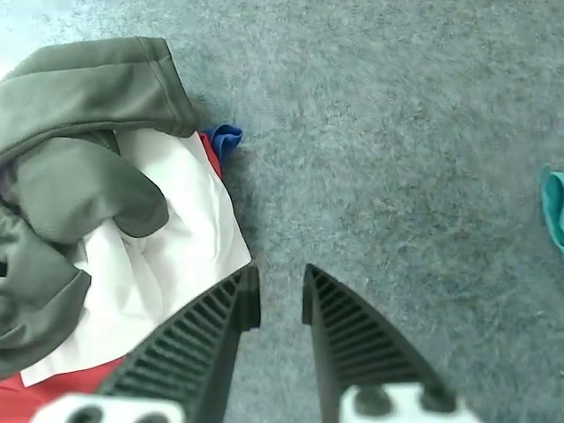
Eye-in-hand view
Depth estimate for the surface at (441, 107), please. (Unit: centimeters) It's roughly 31.4 cm from the lens.
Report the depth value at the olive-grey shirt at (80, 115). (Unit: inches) Estimated at 8.4 in.
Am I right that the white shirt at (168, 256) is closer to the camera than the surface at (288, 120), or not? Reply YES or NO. YES
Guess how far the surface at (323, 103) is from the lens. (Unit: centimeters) It's roughly 32.2 cm from the lens.
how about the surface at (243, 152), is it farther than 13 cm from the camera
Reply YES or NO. YES
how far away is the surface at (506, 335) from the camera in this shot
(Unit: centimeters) Its depth is about 28.0 cm.
